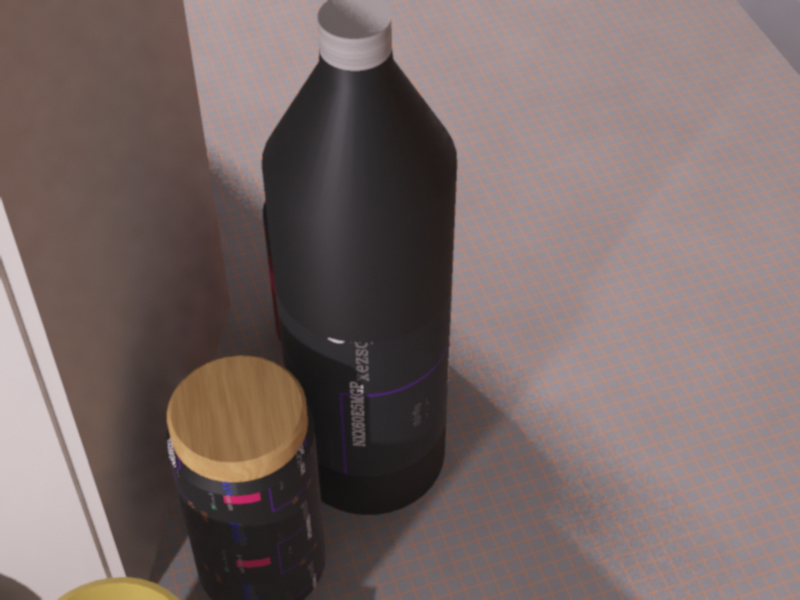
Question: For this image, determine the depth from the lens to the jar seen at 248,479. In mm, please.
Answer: 592 mm, roughly.

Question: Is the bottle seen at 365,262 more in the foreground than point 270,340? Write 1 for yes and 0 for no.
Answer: 1

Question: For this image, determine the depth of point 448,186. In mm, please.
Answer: The camera is 573 mm from point 448,186.

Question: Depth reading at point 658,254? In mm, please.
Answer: Maybe 862 mm.

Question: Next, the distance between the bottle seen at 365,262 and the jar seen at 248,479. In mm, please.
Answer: Roughly 113 mm.

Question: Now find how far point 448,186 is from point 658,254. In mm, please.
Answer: I'd say 327 mm.

